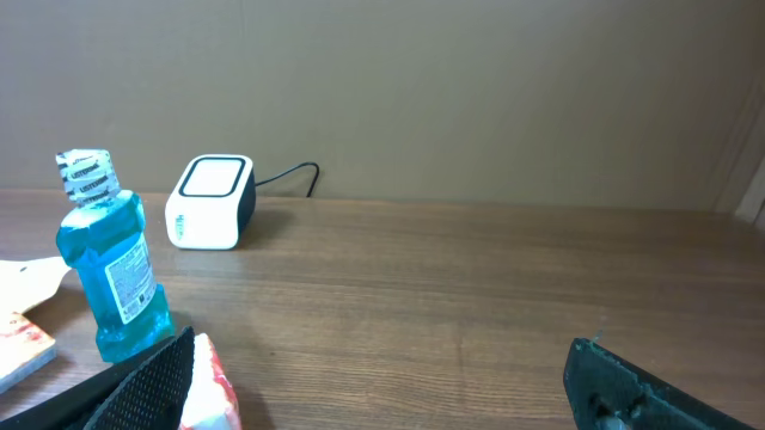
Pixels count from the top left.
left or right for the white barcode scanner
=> Left
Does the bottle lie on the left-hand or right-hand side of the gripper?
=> Left
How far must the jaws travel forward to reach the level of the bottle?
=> 16.9 cm
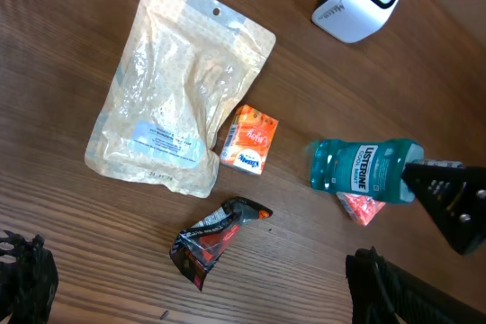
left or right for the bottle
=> Right
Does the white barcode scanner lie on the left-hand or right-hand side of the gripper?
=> Right
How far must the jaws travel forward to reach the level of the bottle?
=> 24.8 cm
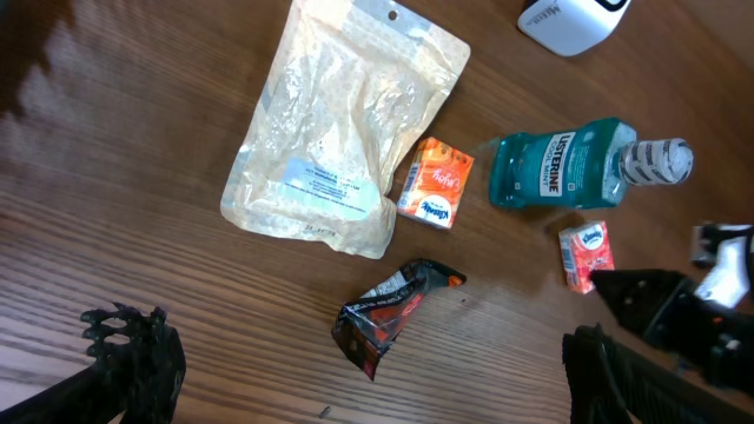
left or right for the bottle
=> Right
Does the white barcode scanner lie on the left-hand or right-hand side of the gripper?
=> Right
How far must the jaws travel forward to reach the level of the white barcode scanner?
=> 36.2 cm
